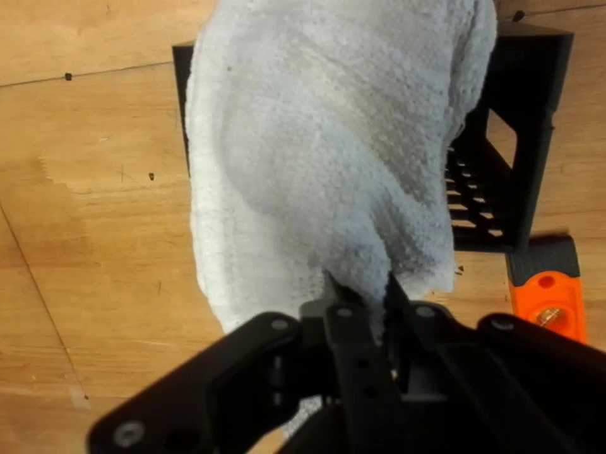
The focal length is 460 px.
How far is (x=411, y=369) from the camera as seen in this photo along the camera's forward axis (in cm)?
12.2

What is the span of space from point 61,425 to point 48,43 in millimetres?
396

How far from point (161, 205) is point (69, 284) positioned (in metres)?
0.129

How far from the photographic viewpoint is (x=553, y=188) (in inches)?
12.00

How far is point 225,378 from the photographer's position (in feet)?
0.320

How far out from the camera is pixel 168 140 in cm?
32.6

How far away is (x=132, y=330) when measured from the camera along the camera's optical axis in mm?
411

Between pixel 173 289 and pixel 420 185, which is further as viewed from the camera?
pixel 173 289

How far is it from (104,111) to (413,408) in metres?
0.305

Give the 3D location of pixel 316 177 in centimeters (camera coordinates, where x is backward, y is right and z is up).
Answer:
(-13.2, 0.4, 1.4)

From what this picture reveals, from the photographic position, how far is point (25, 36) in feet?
1.006

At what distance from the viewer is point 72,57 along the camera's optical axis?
1.014 ft

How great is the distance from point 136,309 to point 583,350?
35.8 cm

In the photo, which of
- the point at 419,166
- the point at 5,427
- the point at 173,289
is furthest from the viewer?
the point at 5,427

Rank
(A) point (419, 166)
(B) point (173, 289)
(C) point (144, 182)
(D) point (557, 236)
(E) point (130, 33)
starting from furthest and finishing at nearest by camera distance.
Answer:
(B) point (173, 289) > (C) point (144, 182) > (D) point (557, 236) > (E) point (130, 33) > (A) point (419, 166)

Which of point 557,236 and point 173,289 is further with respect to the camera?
point 173,289

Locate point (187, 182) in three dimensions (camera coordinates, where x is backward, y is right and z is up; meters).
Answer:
(-0.339, -0.086, 0.033)

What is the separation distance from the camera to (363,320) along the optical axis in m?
0.125

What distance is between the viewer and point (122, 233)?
0.366 metres

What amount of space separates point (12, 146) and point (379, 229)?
32.8 cm

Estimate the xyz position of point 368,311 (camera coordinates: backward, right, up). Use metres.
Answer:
(-0.140, 0.019, -0.026)

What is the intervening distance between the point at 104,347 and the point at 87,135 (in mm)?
206

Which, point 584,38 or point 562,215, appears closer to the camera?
point 584,38
